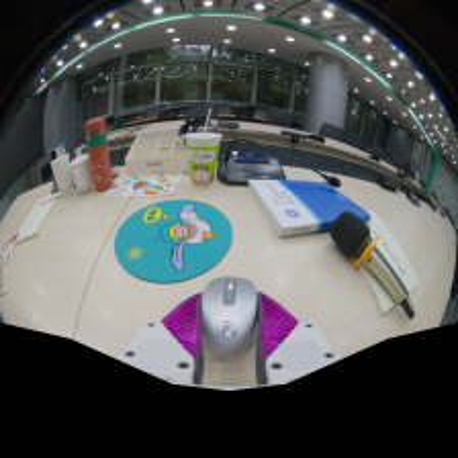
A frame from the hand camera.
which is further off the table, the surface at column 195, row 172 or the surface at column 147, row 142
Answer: The surface at column 147, row 142
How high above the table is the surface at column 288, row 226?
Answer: ~2.6cm
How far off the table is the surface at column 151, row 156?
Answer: ~5.2cm
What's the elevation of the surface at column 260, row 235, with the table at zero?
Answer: ~0.0cm
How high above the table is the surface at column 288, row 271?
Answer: ~0.0cm
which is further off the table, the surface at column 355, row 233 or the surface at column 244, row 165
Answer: The surface at column 355, row 233
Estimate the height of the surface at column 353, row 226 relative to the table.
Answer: ~6.6cm
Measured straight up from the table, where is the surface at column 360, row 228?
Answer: ~6.9cm
